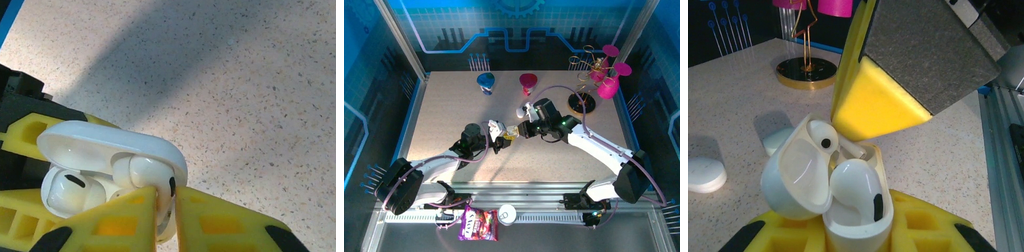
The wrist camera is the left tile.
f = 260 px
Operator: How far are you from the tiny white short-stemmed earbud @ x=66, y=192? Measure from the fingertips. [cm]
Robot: 4.0 centimetres
